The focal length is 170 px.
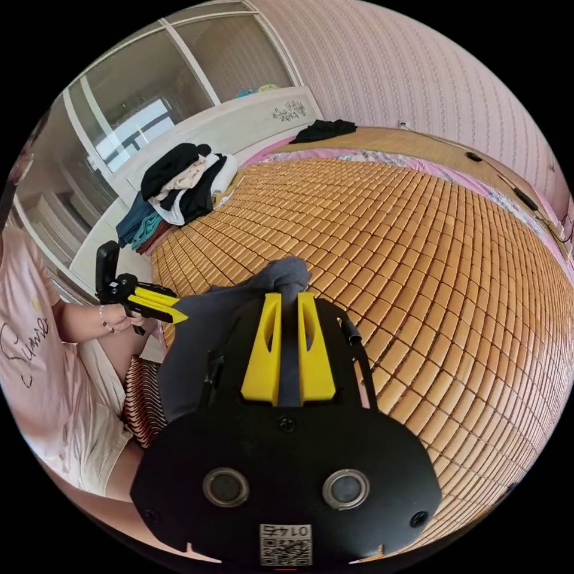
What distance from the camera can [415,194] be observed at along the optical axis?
11.85 inches

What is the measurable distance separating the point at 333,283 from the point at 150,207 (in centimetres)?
85.0

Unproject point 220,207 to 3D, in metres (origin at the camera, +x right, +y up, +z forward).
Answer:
(-0.281, 0.349, 0.603)

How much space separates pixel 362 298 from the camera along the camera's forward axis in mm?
223

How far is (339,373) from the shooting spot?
0.064 meters

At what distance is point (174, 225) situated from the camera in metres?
0.719

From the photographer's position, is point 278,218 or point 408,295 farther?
point 278,218

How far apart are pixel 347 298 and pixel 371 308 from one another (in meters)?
0.038

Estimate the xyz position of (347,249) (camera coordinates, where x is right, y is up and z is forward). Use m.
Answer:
(0.106, 0.080, 0.287)

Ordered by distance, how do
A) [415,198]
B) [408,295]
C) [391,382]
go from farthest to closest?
[415,198], [408,295], [391,382]

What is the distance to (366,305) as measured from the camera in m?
0.214

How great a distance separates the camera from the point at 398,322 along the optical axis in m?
0.186

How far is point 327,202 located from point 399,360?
0.378 meters

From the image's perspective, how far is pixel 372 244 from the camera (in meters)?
0.269

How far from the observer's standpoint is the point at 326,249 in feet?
0.978

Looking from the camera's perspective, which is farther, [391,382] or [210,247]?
[210,247]

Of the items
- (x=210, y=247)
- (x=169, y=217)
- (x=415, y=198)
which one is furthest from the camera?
(x=169, y=217)

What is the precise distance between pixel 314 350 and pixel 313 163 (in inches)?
30.26

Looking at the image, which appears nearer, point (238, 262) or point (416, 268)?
point (416, 268)

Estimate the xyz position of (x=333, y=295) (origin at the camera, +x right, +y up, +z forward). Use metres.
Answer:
(0.066, -0.003, 0.241)

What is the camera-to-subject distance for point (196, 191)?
54.1cm

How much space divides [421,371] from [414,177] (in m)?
0.529

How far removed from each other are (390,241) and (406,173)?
0.352 metres
